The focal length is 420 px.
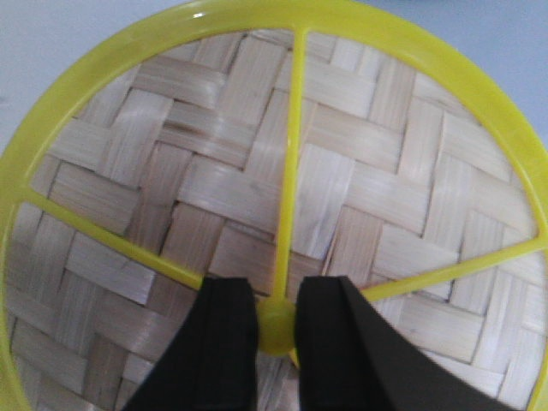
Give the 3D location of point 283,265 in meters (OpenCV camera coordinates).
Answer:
(0.004, 0.022, 0.134)

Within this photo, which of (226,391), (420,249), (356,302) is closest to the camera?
(226,391)

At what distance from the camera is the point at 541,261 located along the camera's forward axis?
14.8cm

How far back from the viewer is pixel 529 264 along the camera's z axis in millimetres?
147

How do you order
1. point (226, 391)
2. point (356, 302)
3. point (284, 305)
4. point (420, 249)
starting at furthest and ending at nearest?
point (420, 249)
point (284, 305)
point (356, 302)
point (226, 391)

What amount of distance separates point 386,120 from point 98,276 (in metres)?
0.11

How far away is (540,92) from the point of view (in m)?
0.29

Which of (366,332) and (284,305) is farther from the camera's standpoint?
(284,305)

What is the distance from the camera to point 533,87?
11.36 inches

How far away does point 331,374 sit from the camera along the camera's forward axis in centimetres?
8.2

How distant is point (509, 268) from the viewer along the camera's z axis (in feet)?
0.47

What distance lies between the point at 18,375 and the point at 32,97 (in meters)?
0.20

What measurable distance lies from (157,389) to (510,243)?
0.416 feet

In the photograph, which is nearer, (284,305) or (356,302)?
(356,302)

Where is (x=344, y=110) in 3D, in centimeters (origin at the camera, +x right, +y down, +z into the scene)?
(2.6, -3.0, 14.8)

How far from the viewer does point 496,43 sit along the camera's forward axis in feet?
0.95

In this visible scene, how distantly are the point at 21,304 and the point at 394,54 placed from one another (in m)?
0.15

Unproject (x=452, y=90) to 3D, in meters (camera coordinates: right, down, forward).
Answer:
(0.067, -0.039, 0.157)

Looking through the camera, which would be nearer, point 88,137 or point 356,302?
point 356,302

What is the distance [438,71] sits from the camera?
15.6 cm

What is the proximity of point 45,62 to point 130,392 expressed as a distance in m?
0.23

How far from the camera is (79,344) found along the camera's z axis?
13.3cm
